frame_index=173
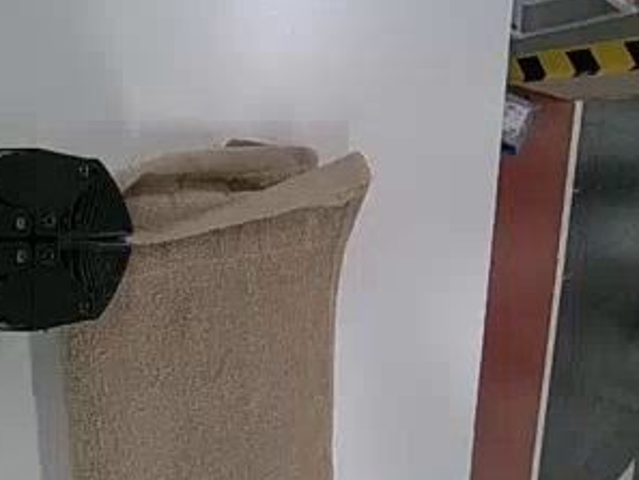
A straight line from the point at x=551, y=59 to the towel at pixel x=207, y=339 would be 2042 mm long.
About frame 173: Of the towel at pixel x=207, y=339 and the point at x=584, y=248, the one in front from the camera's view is the towel at pixel x=207, y=339.
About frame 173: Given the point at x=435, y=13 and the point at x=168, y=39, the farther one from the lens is the point at x=435, y=13.
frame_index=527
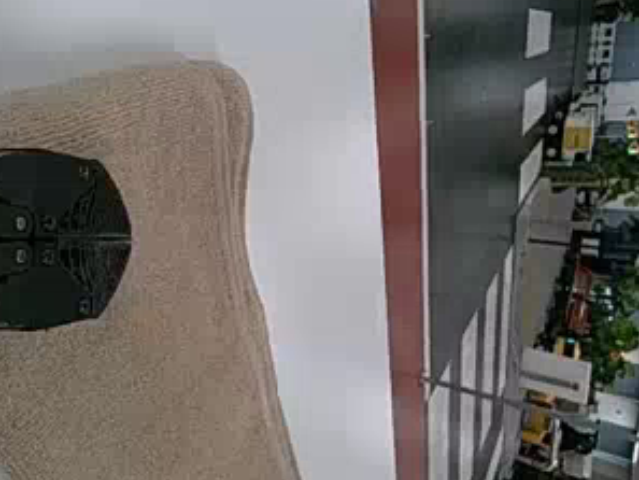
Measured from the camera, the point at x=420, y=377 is 3541 mm away.
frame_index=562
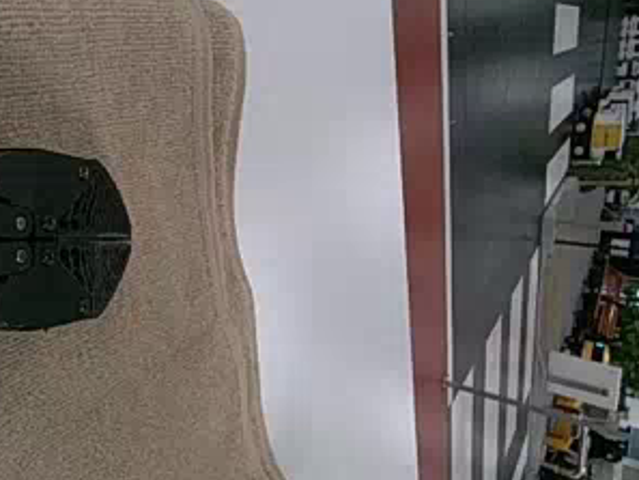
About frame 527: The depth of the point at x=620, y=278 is 12510 mm.
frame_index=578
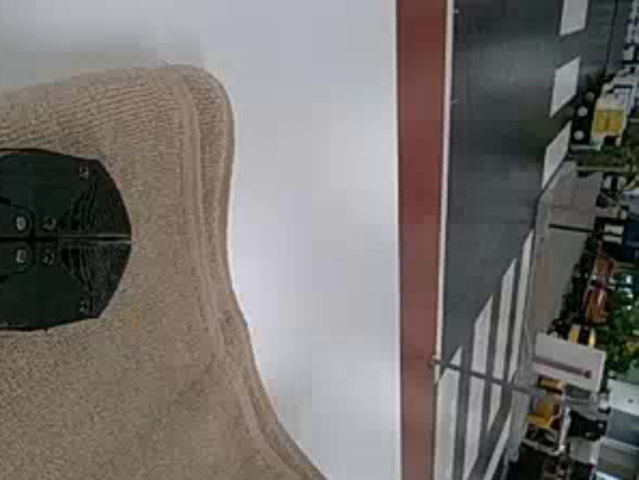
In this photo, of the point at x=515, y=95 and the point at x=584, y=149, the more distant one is the point at x=584, y=149.
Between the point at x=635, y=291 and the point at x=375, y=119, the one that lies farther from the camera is the point at x=635, y=291.
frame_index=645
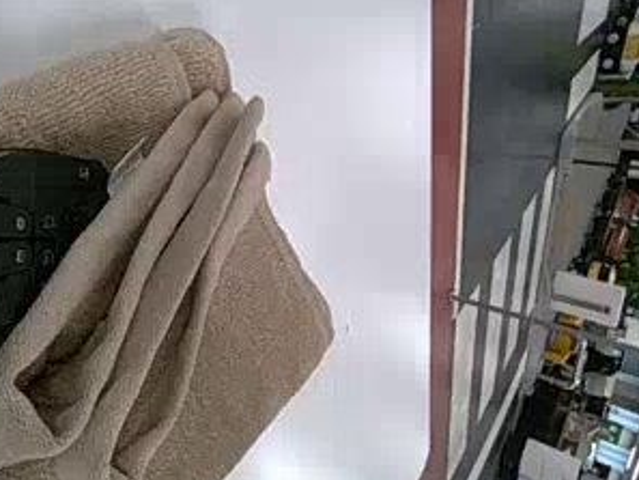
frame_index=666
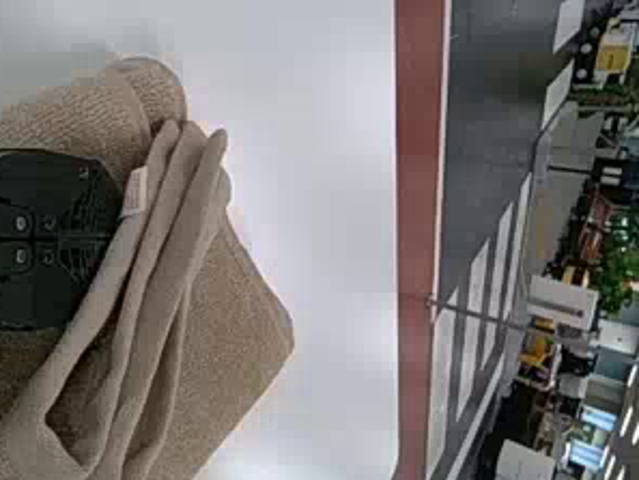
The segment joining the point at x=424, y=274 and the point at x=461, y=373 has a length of 2419 mm.
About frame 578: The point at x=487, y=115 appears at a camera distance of 3770 mm.
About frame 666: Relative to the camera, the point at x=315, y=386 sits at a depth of 475 mm.
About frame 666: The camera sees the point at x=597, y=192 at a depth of 12866 mm.
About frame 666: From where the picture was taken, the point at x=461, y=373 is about 5350 mm away.
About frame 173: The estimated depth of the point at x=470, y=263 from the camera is 441 mm.
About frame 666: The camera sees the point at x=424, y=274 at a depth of 3450 mm.
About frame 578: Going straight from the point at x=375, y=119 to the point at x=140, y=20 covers 244 mm.
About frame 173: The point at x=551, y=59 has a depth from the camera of 1881 mm.
